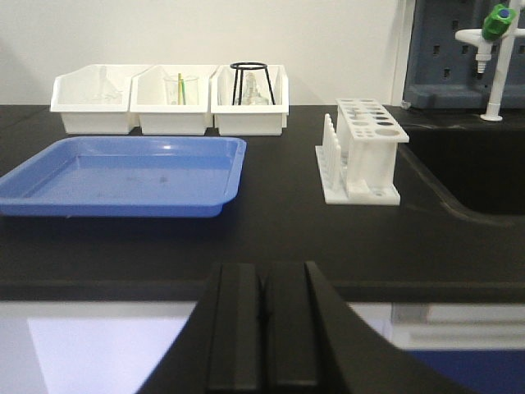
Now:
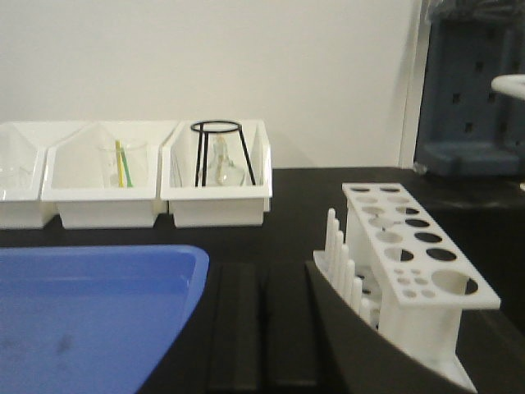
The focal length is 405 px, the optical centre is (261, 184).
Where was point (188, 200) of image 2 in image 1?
[229, 114]
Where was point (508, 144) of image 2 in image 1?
[478, 87]
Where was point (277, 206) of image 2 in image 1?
[292, 125]
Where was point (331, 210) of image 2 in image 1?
[327, 114]
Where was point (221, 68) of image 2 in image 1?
[251, 24]
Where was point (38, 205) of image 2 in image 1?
[126, 116]
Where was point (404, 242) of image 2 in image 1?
[365, 119]
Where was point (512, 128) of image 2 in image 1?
[481, 74]
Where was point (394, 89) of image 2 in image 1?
[388, 42]
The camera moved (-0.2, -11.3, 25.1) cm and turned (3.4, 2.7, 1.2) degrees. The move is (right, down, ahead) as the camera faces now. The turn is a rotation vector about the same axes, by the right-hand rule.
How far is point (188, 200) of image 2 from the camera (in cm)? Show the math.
Match in image 1: (229, 114)
Lens distortion: small
Corrected for the turn = (229, 114) rotated by (-3.4, -2.7, -1.2) degrees = (209, 139)
Parallax in y = 139 - 200 = -61 px
Pixels from centre = 139 - 184 = -45 px
Depth = (focal length * move down - pixels from centre * move ahead) / parallax = (405 * (-11.3) - (-45) * 25.1) / (-61) = (-4576.5 - (-1129.5)) / (-61) = -3447 / (-61) = 56.5 cm
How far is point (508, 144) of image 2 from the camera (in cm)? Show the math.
Match in image 1: (478, 87)
Lens distortion: small
Corrected for the turn = (478, 87) rotated by (-3.4, -2.7, -1.2) degrees = (450, 110)
Parallax in x = 450 - 508 = -58 px
Pixels from centre = 450 - 261 = 189 px
Depth = (focal length * move right - pixels from centre * move ahead) / parallax = (405 * (-0.2) - 189 * 25.1) / (-58) = (-81 - 4743.9) / (-58) = -4824.9 / (-58) = 83.2 cm
